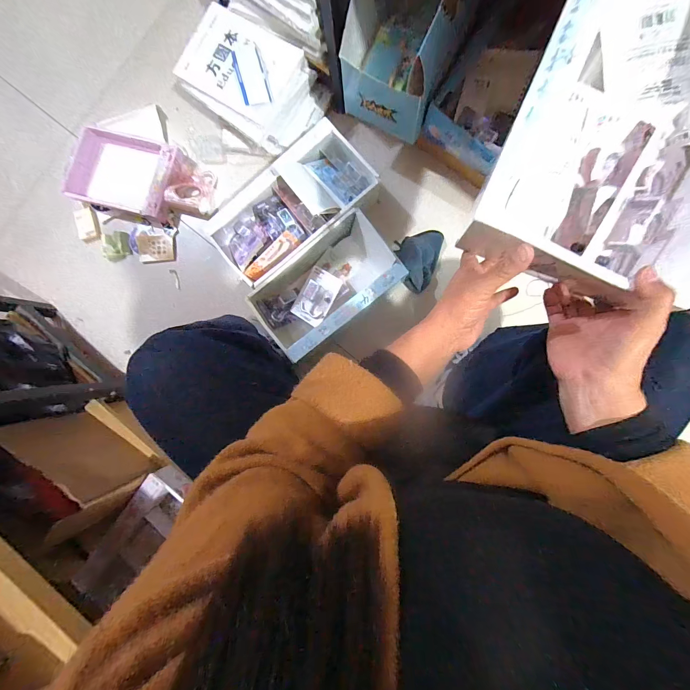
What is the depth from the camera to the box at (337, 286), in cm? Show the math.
Opposite edges: (267, 330), (383, 239)
True span across the line of sight ~ 34.8 cm
Span in the image = sqrt((383 - 267)**2 + (330 - 239)**2) = 147 px
Focal length ~ 320 px
Depth = focal length * true span / span in the image = 320 * 34.8 / 147 = 75.8 cm
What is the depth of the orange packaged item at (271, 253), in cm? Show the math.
Opposite edges: (247, 277), (294, 235)
True span across the line of sight ~ 15.2 cm
Span in the image = sqrt((294 - 247)**2 + (277 - 235)**2) = 63 px
Depth = focal length * true span / span in the image = 320 * 15.2 / 63 = 77.2 cm
